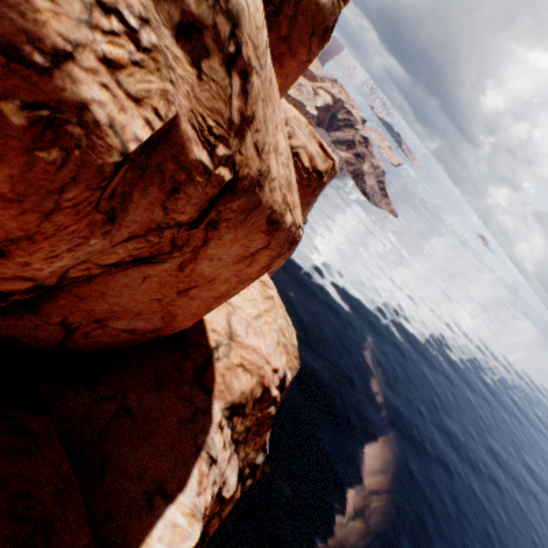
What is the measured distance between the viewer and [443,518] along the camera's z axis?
62.3 m

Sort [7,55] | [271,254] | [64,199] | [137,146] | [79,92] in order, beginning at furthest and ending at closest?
[271,254]
[137,146]
[64,199]
[79,92]
[7,55]

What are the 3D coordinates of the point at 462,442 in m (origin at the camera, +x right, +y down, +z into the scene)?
(32.81, 29.43, 83.01)

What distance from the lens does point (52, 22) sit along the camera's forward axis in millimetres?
5609

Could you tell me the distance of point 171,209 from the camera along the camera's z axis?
900 centimetres

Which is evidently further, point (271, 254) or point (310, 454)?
point (310, 454)

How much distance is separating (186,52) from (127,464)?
14014 mm

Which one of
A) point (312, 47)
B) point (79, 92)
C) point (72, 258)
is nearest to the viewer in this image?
point (79, 92)

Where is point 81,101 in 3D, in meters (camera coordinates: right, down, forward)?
(-2.87, -2.56, 6.07)

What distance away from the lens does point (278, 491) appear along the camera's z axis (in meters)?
40.8

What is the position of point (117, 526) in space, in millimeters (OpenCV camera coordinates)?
(-5273, 8419, 14684)

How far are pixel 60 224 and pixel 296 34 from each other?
46.1 feet

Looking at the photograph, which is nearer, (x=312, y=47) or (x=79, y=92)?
(x=79, y=92)

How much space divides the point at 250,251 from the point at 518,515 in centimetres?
9236

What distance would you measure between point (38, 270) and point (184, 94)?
4.37m

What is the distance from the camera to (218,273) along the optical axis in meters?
15.0

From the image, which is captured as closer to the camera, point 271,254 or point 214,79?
point 214,79

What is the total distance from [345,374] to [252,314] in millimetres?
43109

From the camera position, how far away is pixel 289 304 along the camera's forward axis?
200ft

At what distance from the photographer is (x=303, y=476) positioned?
44.5 m

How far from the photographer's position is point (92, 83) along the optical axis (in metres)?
6.19

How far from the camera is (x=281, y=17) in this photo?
1564cm

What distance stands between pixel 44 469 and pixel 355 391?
54.6 m
